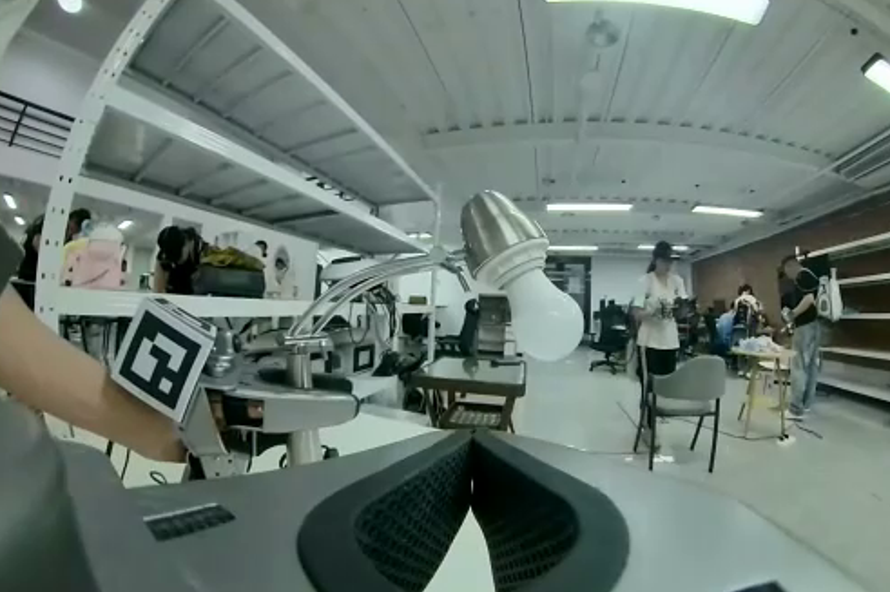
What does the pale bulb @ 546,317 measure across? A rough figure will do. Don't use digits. four centimetres
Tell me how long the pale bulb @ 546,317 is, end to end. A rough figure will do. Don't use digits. six centimetres
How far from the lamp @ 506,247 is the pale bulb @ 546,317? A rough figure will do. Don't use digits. five centimetres
